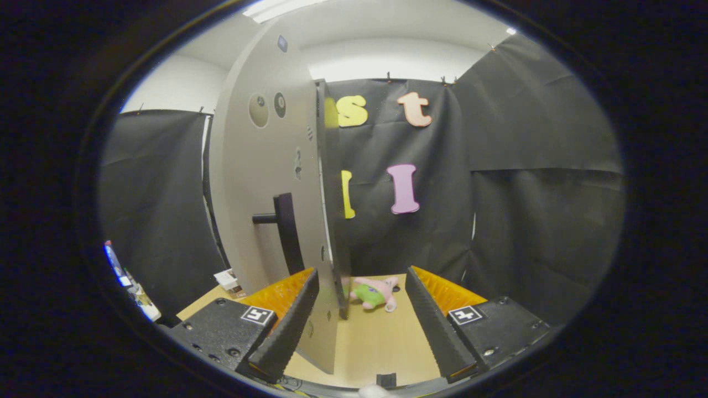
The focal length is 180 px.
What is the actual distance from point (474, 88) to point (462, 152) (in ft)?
1.561

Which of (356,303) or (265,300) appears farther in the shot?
(356,303)

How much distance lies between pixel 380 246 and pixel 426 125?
84.9 centimetres

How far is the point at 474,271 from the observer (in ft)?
2.710

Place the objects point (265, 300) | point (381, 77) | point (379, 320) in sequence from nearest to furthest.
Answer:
point (265, 300)
point (379, 320)
point (381, 77)

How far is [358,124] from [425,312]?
1.049m

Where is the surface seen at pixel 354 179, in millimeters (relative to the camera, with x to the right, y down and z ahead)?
(-28, -135, 992)

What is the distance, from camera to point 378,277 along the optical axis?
2.915ft

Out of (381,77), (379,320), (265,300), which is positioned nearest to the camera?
(265,300)

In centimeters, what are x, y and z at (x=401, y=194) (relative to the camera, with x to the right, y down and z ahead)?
(22.9, -3.8, 95.2)

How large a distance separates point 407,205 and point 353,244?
0.406 meters

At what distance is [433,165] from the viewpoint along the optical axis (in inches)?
35.61

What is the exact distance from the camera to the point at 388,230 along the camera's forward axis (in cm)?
98.7

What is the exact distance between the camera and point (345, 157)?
3.248ft

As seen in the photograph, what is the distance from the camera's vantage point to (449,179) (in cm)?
89.4

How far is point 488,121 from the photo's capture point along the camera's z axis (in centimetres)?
62.7

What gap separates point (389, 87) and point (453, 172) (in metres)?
0.727

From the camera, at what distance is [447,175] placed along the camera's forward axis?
894mm

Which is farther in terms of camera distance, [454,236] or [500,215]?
[454,236]

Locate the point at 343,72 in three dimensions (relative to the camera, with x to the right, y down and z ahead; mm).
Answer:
(-106, -1007, 897)

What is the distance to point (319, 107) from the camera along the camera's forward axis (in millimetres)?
415

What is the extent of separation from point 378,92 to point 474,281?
4.831 ft

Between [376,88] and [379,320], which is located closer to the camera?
[379,320]
